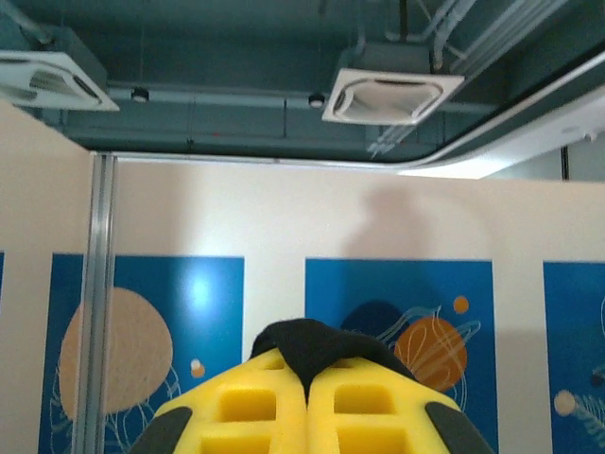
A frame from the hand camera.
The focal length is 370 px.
In this image, the depth of the spot at (146, 306) is roughly 711 mm.
Comparing how far the spot at (295, 348) and the spot at (80, 260) are from the camera, the farther is the spot at (80, 260).
Of the spot at (37, 58) and the spot at (565, 115), the camera is farther from the spot at (565, 115).
The camera's distance to the spot at (478, 184) comes out to 824 mm.
In camera coordinates, the spot at (446, 74) has a depth of 2855 mm.
